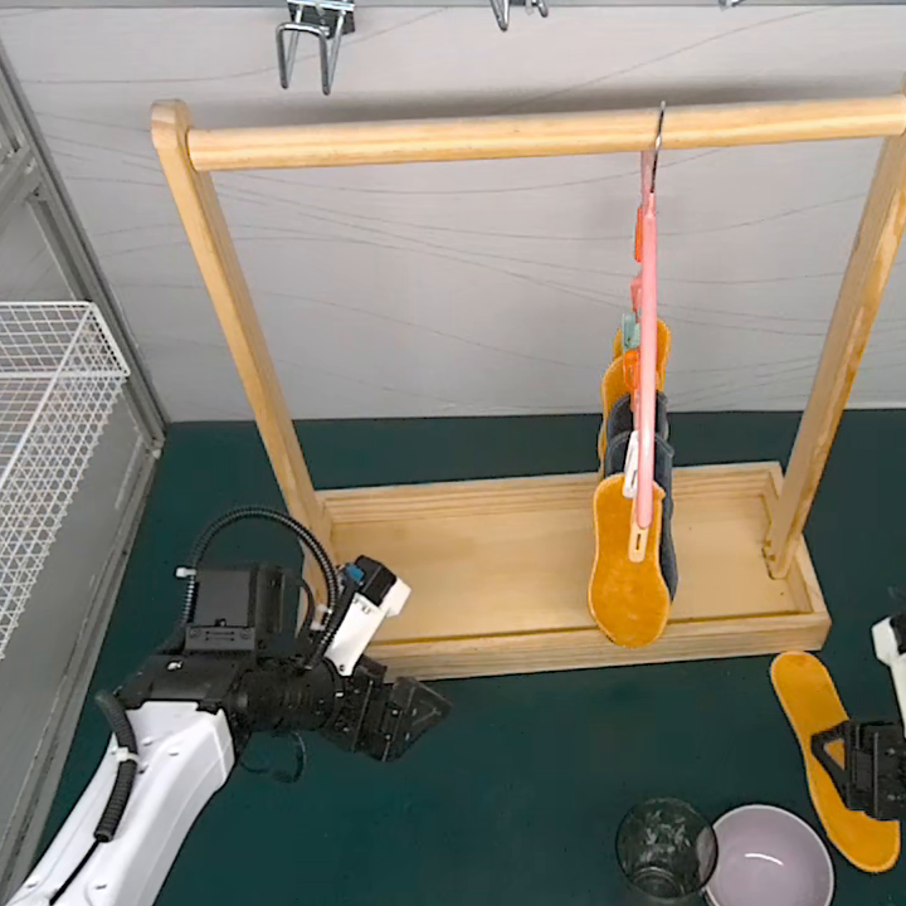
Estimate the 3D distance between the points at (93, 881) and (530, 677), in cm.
56.3
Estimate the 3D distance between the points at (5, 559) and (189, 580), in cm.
12.3
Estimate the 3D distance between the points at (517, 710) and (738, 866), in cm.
27.4
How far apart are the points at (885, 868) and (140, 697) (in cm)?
67.0
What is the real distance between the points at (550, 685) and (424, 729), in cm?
24.7
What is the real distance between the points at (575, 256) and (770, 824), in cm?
64.1
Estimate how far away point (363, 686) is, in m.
0.724
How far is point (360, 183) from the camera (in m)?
1.003
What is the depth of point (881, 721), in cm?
66.5
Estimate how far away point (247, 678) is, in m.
0.609
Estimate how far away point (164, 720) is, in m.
0.558
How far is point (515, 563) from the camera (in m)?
1.149
